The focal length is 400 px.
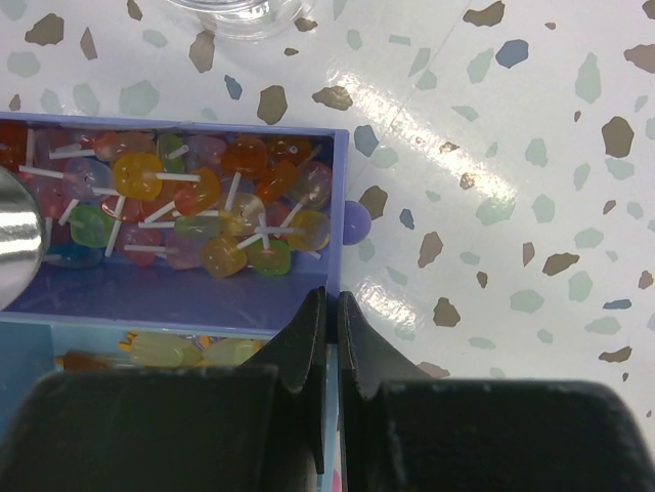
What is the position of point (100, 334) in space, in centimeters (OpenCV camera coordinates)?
(-13.3, 4.6, 22.5)

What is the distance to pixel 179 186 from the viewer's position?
0.611 feet

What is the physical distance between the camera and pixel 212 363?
223 millimetres

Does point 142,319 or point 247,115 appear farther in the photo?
point 247,115

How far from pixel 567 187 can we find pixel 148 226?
0.217 m

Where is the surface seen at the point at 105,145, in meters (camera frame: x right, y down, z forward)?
(-0.103, -0.048, 0.178)

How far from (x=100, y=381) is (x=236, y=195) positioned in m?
0.162

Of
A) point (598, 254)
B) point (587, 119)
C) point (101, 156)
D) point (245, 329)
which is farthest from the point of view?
point (598, 254)

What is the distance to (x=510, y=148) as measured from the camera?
0.676 ft

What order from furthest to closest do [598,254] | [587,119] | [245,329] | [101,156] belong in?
1. [598,254]
2. [587,119]
3. [101,156]
4. [245,329]

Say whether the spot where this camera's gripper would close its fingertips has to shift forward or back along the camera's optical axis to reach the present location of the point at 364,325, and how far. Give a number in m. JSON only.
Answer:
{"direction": "back", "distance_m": 0.042}

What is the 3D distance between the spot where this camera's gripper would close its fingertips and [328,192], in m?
0.063

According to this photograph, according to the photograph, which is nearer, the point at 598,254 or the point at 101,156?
the point at 101,156

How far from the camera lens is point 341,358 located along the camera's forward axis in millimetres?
86

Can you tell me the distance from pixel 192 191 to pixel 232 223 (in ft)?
0.076

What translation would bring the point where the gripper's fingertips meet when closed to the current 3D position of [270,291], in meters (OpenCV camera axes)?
(-0.028, 0.000, 0.035)

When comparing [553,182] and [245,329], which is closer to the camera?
[245,329]

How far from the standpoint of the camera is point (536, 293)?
0.230 m

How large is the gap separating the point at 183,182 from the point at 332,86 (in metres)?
0.085

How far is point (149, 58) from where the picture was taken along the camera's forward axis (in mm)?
193

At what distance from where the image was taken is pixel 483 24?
189mm

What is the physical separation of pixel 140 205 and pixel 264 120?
7.3cm

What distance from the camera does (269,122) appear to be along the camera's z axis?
0.662 feet

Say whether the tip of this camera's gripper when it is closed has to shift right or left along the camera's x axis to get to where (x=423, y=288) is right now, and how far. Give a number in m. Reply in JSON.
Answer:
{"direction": "right", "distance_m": 0.051}

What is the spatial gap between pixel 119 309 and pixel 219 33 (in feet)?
0.439

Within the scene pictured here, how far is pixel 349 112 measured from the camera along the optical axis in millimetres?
201

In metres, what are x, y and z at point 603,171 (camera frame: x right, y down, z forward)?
(0.141, -0.042, 0.210)
